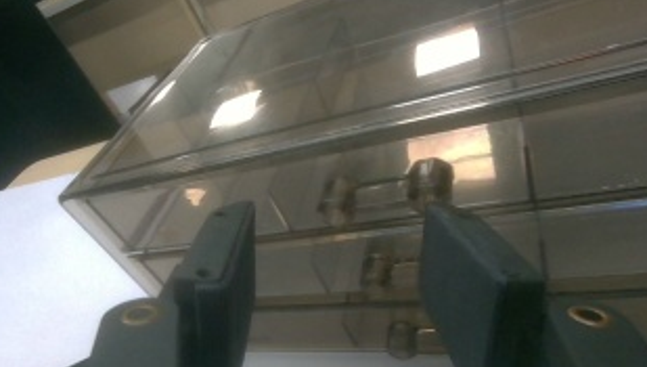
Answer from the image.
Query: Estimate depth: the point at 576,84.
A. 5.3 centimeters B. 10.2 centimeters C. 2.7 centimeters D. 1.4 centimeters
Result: B.
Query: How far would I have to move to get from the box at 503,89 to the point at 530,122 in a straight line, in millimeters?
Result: 10 millimeters.
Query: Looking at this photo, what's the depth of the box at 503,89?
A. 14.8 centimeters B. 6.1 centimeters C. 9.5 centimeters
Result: C.
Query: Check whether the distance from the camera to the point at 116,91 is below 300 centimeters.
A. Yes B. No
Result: A.
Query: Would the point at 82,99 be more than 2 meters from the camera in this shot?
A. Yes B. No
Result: B.
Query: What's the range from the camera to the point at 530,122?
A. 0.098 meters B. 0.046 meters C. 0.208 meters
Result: A.
